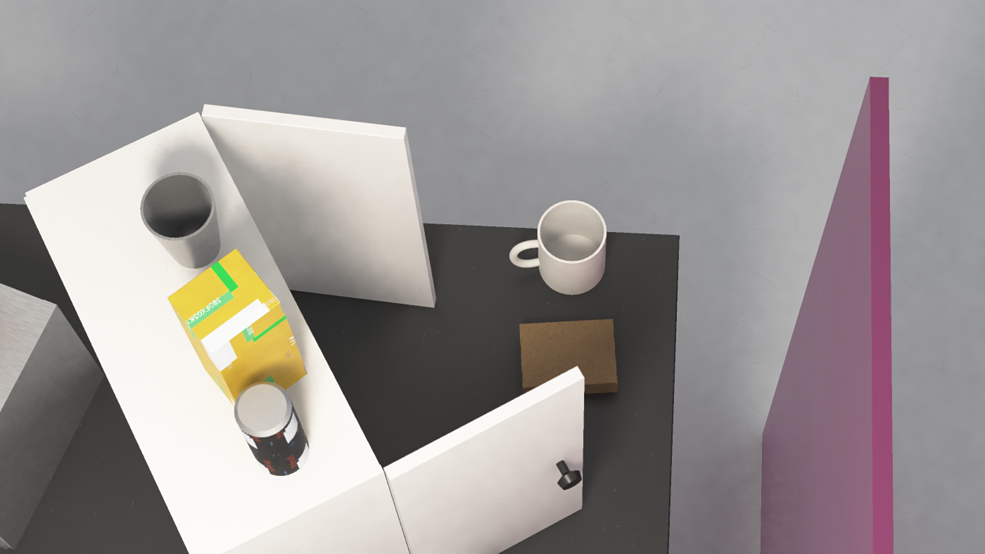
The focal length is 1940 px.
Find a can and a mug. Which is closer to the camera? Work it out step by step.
Can: at (271, 428), depth: about 174.8 cm
Mug: at (568, 247), depth: about 247.1 cm
Compare the depths: 174.8 < 247.1
Closer to the camera: can
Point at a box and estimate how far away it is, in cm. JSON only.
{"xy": [238, 327], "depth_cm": 172.2}
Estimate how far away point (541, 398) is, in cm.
189.0
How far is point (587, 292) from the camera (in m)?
2.451
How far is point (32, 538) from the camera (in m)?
2.356
